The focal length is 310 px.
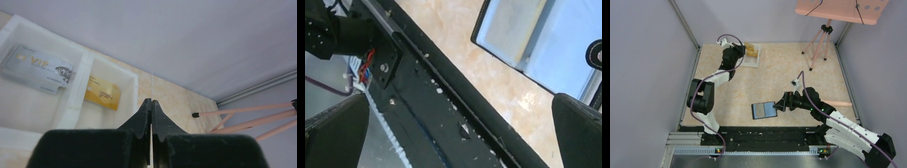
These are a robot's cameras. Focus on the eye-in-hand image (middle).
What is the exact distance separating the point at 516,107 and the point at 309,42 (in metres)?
0.299

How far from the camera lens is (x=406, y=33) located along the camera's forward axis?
1.529 ft

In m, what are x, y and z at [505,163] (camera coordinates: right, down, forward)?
(0.052, 0.079, 0.318)

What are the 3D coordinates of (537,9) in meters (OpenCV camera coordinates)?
(0.077, -0.068, 0.275)

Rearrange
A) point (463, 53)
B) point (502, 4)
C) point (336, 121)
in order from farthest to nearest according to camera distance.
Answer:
point (463, 53) → point (502, 4) → point (336, 121)

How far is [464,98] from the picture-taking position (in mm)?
368

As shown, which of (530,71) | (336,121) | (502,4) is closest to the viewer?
(336,121)

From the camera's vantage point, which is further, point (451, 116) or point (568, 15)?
point (451, 116)

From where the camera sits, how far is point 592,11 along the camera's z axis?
237 millimetres

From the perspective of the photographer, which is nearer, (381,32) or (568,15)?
(568,15)

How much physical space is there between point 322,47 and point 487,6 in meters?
0.254

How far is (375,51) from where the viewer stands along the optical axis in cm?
50.0

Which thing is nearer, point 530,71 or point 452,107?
point 530,71

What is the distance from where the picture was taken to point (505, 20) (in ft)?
0.994

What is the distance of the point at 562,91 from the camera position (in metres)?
0.258

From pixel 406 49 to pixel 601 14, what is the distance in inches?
11.27

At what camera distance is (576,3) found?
0.247m

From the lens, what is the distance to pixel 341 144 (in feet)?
0.389

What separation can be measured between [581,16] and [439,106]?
20.8cm

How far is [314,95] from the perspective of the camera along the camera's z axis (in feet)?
2.357

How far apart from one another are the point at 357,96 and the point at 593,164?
9.8cm

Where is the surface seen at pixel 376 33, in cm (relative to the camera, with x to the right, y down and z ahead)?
(-12.2, -8.1, 49.7)
